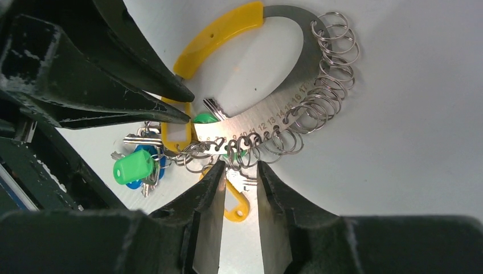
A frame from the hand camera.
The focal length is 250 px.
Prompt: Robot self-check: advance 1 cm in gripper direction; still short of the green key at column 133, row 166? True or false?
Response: True.

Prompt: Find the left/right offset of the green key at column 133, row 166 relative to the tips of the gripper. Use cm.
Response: 8.7 cm to the left.

